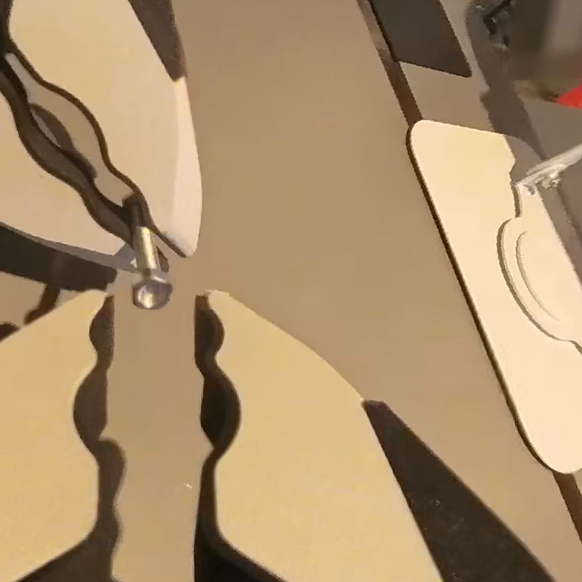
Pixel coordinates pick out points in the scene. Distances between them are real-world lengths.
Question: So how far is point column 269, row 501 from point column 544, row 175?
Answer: About 41.7cm.

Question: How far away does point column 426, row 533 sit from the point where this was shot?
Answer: About 7.5cm.

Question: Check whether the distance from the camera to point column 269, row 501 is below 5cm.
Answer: No.

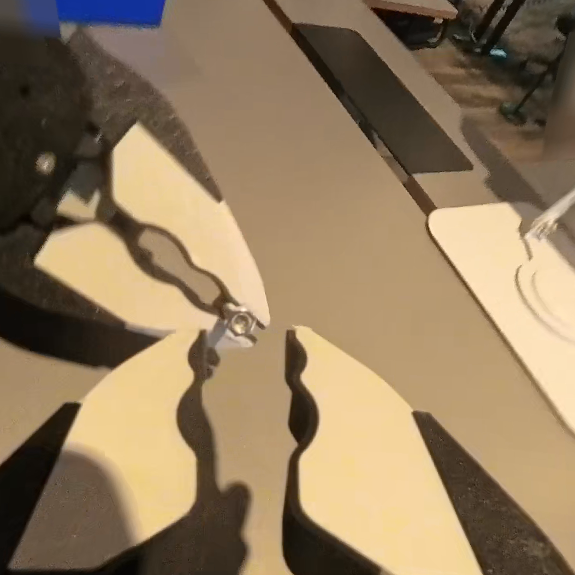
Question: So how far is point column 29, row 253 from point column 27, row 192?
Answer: About 2.1cm.

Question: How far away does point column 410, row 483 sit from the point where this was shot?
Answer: About 7.3cm.

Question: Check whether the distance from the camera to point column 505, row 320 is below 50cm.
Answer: Yes.

